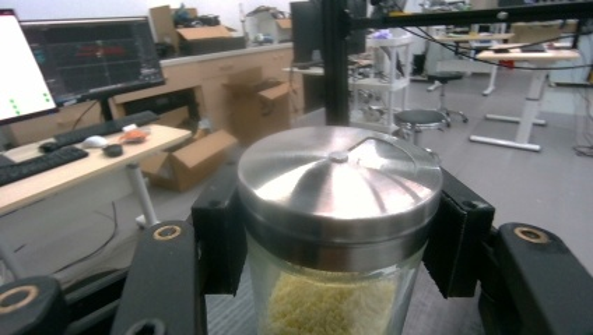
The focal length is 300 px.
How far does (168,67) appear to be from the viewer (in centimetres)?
226.6

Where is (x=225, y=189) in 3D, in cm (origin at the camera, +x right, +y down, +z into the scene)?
(-1.9, 0.5, 8.0)

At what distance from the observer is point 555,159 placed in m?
2.178

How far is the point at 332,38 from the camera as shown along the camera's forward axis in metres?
1.196

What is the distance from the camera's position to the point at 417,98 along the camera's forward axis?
3.883 metres

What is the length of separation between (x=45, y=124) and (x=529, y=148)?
3.334 metres

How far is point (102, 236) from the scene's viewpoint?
172.4 cm

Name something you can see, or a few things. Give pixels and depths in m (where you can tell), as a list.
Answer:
- steel lid (339, 184): 0.072 m
- glass jar (336, 293)

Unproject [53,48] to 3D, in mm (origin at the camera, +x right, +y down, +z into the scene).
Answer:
(-948, -470, 1174)

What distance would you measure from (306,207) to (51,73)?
4.999 ft

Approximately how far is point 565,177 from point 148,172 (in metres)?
2.680

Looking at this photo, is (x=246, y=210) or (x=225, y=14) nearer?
(x=246, y=210)

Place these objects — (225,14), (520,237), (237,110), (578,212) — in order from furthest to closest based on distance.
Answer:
(225,14) → (237,110) → (578,212) → (520,237)

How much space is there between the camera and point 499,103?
3494 mm

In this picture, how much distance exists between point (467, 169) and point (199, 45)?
227.3 cm

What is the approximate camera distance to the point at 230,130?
272.9 centimetres

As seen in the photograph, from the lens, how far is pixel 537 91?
7.324 ft

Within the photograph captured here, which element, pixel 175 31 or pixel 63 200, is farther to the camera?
pixel 175 31
